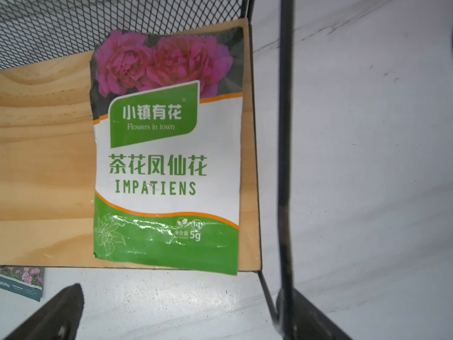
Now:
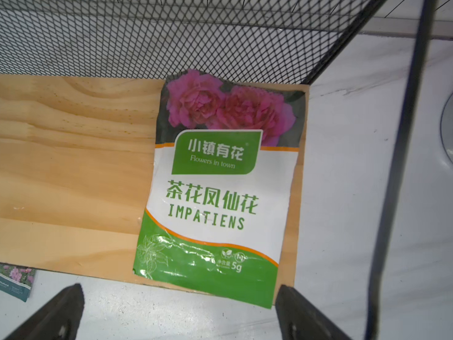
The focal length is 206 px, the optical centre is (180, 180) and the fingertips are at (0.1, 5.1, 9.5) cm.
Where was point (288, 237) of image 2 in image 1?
[245, 194]
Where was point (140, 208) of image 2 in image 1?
[91, 190]
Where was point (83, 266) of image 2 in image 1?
[49, 258]
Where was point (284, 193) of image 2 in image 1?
[233, 146]
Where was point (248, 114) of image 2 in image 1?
[180, 65]
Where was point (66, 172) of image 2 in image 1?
[18, 167]
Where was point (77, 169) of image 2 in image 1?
[28, 162]
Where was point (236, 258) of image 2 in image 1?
[193, 226]
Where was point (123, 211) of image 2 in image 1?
[76, 196]
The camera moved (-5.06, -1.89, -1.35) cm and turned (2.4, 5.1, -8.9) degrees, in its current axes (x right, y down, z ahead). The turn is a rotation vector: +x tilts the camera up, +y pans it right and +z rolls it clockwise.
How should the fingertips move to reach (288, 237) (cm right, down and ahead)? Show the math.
Same point in image 1: (245, 194)
Lens distortion: small
With the camera's turn undone = (245, 194) rotated by (-2.4, -5.1, 8.9) degrees = (222, 211)
Shift in x = 222 - 288 = -66 px
Pixels from centre = 222 - 180 = 42 px
Depth = (focal length * move right - pixels from centre * move ahead) / shift = (206 * (-5.06) - 42 * (-1.35)) / (-66) = (-1042.36 - (-56.7)) / (-66) = -985.66 / (-66) = 14.9 cm
Right of the camera: about 7.8 cm
Down from the camera: about 3.8 cm
Offset = (right, down, depth) - fingertips = (7.8, 3.8, 14.9) - (0.1, 5.1, 9.5) = (7.7, -1.3, 5.4) cm
Between the fingers? no
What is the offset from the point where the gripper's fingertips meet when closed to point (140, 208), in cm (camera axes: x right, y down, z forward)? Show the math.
Same point in image 1: (91, 190)
Lens distortion: small
With the camera's turn undone = (91, 190) rotated by (-2.4, -5.1, 8.9) degrees = (67, 183)
Shift in x = 67 - 140 = -73 px
Pixels from centre = 67 - 180 = -113 px
Depth = (focal length * move right - pixels from centre * move ahead) / shift = (206 * (-5.06) - (-113) * (-1.35)) / (-73) = (-1042.36 - 152.55) / (-73) = -1194.91 / (-73) = 16.4 cm
Right of the camera = (x - centre x) * depth / focal length = (140 - 180) * 16.4 / 206 = -3.2 cm
Down from the camera = (y - centre y) * depth / focal length = (208 - 180) * 16.4 / 206 = 2.2 cm
Offset = (right, down, depth) - fingertips = (-3.2, 2.2, 16.4) - (0.1, 5.1, 9.5) = (-3.3, -2.9, 6.9) cm
Between the fingers? no
